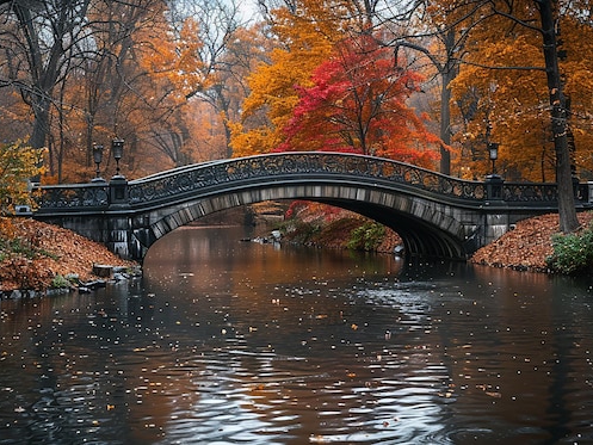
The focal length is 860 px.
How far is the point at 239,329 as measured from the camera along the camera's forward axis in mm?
12999

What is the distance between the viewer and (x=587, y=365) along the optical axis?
1010 cm

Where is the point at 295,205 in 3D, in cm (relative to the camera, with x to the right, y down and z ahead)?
(-5, -76, 3916)

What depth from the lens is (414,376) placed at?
9.60 meters

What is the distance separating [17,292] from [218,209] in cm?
774

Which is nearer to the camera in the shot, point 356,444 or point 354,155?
point 356,444

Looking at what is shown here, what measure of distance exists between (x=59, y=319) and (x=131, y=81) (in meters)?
21.3

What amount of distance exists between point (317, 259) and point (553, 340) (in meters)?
16.9

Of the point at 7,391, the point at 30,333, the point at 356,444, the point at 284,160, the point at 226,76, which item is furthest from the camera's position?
the point at 226,76

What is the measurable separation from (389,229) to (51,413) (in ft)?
86.4

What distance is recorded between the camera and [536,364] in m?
10.2

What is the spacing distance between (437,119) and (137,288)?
20.4 meters

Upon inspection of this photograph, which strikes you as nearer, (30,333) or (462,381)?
(462,381)

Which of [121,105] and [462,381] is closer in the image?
[462,381]

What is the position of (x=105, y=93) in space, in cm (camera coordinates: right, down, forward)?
(-851, -574, 3843)

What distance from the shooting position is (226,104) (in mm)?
55091

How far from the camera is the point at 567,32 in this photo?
25.8m

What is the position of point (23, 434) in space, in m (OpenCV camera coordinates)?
(-2.35, 1.83, 7.42)

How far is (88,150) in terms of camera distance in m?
34.8

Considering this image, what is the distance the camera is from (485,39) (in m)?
26.6

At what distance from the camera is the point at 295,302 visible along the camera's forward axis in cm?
1630

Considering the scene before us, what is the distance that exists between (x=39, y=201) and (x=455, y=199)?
1217 cm

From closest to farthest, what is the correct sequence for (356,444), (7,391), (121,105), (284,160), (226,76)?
(356,444), (7,391), (284,160), (121,105), (226,76)
